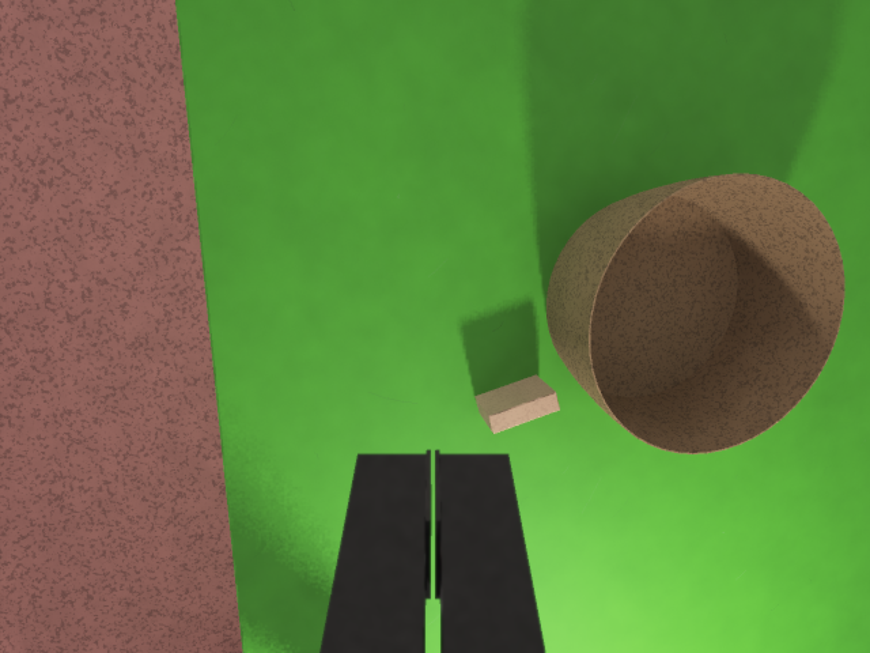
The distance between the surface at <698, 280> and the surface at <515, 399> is 189 mm.
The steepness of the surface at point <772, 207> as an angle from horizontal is 86 deg.
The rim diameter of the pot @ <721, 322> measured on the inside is 190 mm.
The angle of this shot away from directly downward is 17 deg.
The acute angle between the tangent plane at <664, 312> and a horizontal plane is 0 deg.
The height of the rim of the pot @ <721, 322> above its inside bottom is 86 mm.
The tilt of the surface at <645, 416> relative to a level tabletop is 83 deg.
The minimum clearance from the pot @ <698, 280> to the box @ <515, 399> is 18 mm.
